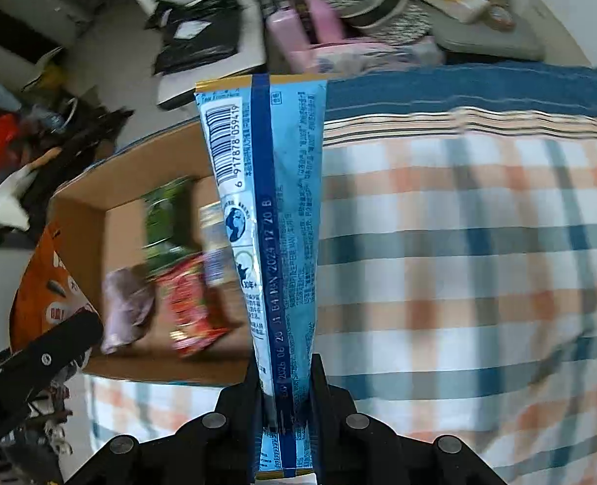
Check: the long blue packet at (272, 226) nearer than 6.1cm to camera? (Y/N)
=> N.
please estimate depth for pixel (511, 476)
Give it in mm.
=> 195mm.
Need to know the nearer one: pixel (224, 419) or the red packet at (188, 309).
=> Pixel (224, 419).
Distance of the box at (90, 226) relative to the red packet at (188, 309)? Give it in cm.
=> 24.4cm.
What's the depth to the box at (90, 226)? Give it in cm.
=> 39.4cm.
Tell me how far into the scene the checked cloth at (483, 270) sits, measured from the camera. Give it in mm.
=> 263mm.
